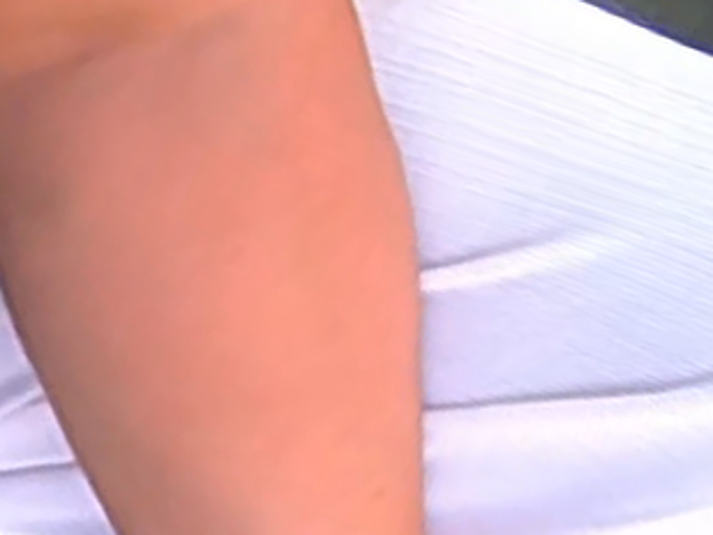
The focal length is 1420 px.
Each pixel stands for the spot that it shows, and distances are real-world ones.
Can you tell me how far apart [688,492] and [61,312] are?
5.20 inches

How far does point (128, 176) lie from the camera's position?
0.861ft

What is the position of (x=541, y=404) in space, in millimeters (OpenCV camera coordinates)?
(39, 29, 299)

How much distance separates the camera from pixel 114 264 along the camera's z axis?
27.4 centimetres

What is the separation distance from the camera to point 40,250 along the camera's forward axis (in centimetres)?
28.3

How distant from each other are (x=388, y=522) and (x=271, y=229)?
0.250 feet

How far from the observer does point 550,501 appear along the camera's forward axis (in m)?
0.31

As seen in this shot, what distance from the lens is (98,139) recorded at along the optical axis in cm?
26.1

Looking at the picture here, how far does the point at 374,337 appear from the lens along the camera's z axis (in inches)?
11.51

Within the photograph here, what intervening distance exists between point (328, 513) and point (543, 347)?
0.06m

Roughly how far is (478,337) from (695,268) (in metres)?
0.05

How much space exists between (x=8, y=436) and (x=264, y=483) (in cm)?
9.0

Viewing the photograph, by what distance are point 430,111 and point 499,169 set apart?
0.02 m

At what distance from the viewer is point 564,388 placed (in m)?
0.30

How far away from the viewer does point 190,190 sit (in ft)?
0.85

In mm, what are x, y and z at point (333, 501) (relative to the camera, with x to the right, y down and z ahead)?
(-4, 47, 293)

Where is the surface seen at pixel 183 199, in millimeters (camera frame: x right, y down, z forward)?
(-31, -13, 261)

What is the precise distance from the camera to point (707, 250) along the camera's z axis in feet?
0.94
